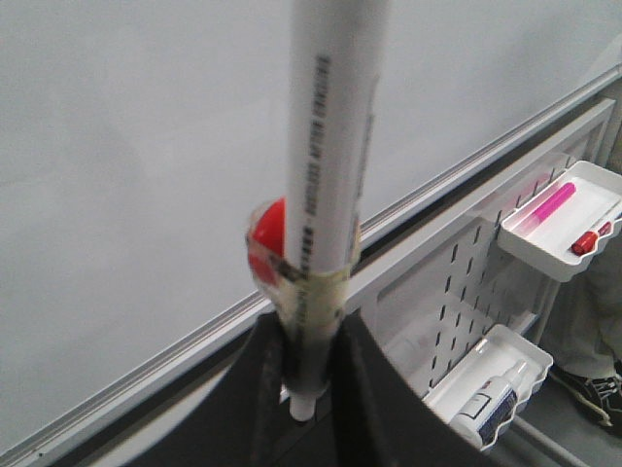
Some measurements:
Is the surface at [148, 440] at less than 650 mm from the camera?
Yes

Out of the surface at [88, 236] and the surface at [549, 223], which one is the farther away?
The surface at [549, 223]

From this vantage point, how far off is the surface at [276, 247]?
Approx. 107 mm

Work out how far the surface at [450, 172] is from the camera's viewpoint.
Approx. 376 mm

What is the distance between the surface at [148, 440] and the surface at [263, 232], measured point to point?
Approx. 205 mm

